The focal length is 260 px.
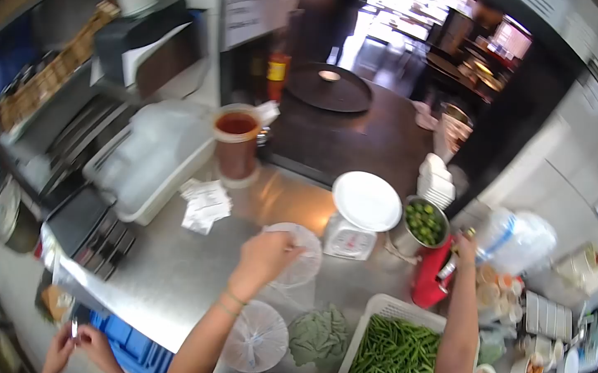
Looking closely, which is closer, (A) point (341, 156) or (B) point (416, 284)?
(B) point (416, 284)

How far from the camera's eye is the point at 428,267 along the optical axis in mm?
613

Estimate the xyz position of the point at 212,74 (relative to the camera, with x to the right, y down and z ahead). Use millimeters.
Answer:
(-238, -309, 621)

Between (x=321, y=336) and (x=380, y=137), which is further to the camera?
(x=380, y=137)

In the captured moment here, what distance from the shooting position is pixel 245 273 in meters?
0.333

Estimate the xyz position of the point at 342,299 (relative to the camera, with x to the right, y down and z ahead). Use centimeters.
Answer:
(11.4, 29.5, 61.4)

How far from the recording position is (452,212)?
640 mm

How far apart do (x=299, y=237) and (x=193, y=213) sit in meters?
0.294

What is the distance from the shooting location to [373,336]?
479 mm

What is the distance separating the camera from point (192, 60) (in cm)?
55.8

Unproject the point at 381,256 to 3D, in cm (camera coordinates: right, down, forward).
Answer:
(24.6, 20.7, 70.9)

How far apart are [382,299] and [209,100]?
0.692 meters

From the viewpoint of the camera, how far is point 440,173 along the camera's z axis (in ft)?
2.359

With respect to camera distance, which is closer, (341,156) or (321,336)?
(321,336)

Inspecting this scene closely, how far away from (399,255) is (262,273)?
474 millimetres

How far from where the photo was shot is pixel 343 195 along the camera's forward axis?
0.553 meters

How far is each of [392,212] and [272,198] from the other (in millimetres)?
340

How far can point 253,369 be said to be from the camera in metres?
0.361

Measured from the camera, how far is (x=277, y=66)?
0.783 meters

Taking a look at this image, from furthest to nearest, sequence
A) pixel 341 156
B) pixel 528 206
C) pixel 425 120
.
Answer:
1. pixel 425 120
2. pixel 341 156
3. pixel 528 206

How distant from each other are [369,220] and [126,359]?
104.5 cm

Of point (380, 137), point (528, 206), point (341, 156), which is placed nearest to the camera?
point (528, 206)

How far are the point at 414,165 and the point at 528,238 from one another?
0.472m
